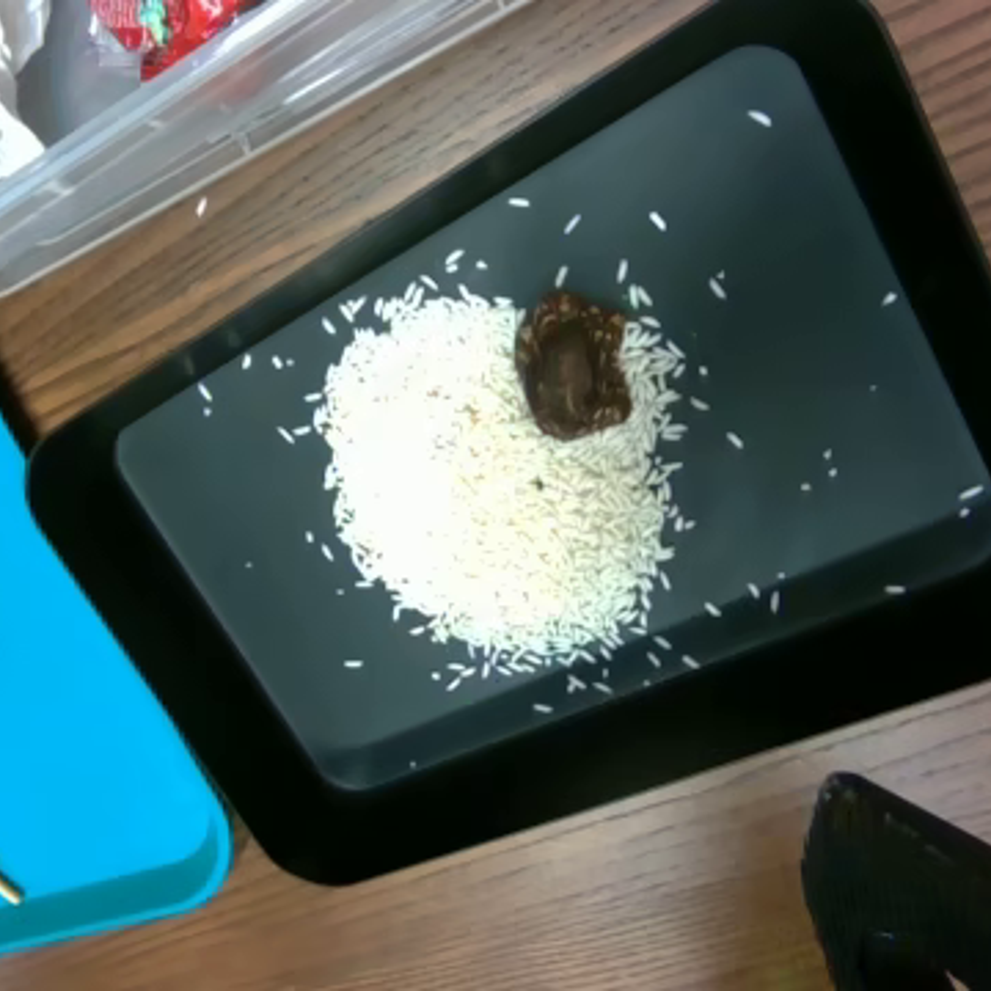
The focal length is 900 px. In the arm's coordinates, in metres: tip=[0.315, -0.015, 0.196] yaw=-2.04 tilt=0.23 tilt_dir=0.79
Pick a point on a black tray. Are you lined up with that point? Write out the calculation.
Black tray: at (378, 769)
Going straight down, the gripper lands at: (518, 394)
Offset right in the picture ~ -0.045 m
Offset up in the picture ~ -0.153 m
Picture right, in the arm's axes = (cos(yaw), sin(yaw)) = (cos(-2.04), sin(-2.04)) = (-0.452, -0.892)
Picture up, in the arm's axes = (-sin(yaw), cos(yaw)) = (0.892, -0.452)
Move = offset right * picture right + offset up * picture up = -0.045 * (-0.452, -0.892) + (-0.153) * (0.892, -0.452) = (-0.116, 0.109) m
Target = tip + move = (0.315, -0.015) + (-0.116, 0.109) = (0.199, 0.094) m
Distance to move = sqrt((-0.116)**2 + 0.109**2) = 0.159 m
Lined up (within 0.02 m)? 0.159 >= 0.02, so no
